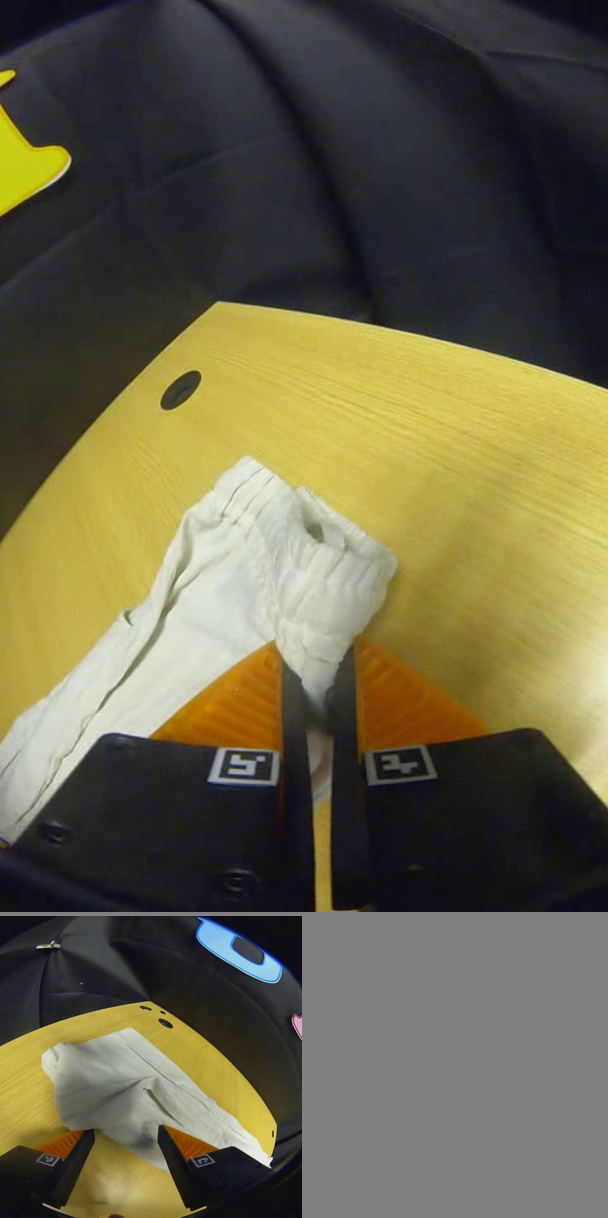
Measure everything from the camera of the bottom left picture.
am i right that the surface at <169, 973> is further from camera than the surface at <69, 1036> Yep
am i right that the trousers at <136, 1092> is further from camera than the surface at <102, 979> Nope
am i right that the surface at <137, 1069> is further from camera than the surface at <188, 1028> Nope
am i right that the surface at <90, 1145> is further from camera than the surface at <109, 1036> Nope
Find the real distance, not the image one, between the trousers at <136, 1092> and the surface at <102, 979>. 48.9 cm
